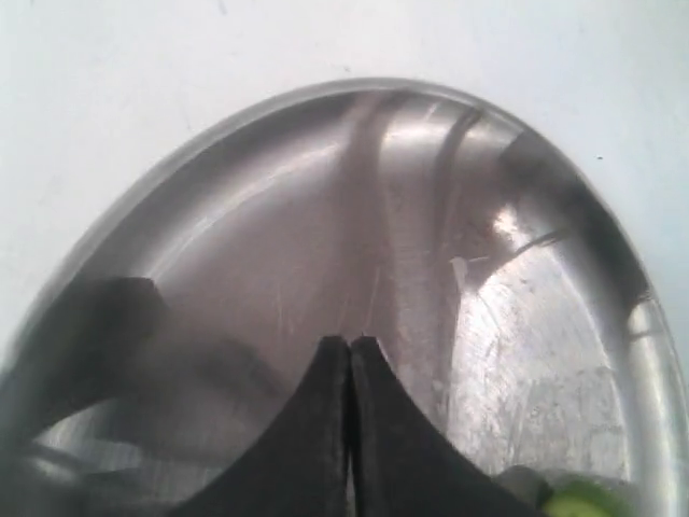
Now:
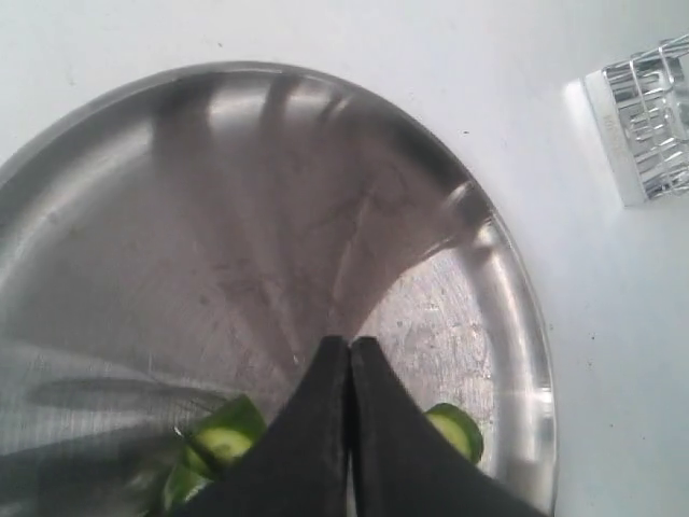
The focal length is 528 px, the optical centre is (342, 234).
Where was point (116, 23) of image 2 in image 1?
[235, 48]
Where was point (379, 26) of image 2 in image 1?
[509, 35]
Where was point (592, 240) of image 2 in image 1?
out of view
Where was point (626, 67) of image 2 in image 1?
out of view
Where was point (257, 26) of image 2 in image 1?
[384, 43]
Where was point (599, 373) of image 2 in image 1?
out of view
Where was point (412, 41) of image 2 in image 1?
[543, 51]
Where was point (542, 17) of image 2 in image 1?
[671, 17]
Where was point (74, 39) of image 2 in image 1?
[190, 70]
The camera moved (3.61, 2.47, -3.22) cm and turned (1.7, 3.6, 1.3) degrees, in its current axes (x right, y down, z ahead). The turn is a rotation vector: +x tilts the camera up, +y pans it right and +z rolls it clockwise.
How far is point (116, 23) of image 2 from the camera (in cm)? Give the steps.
In image 1: (235, 48)
Lens distortion: small
Corrected for the turn = (235, 48) rotated by (-1.7, -3.6, -1.3) degrees = (197, 66)
Parallax in x = 197 − 116 = 81 px
Pixels from centre = 197 − 342 = -145 px
Depth = (focal length × move right − pixels from centre × move ahead) ÷ parallax = (528 × 3.61 − (-145) × (-3.22)) ÷ 81 = (1906.08 − 466.9) ÷ 81 = 1439.18 ÷ 81 = 17.8 cm
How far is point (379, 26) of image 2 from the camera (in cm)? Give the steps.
In image 1: (509, 35)
Lens distortion: small
Corrected for the turn = (509, 35) rotated by (-1.7, -3.6, -1.3) degrees = (467, 53)
Parallax in x = 467 − 379 = 88 px
Pixels from centre = 467 − 342 = 125 px
Depth = (focal length × move right − pixels from centre × move ahead) ÷ parallax = (528 × 3.61 − 125 × (-3.22)) ÷ 88 = (1906.08 − (-402.5)) ÷ 88 = 2308.58 ÷ 88 = 26.2 cm
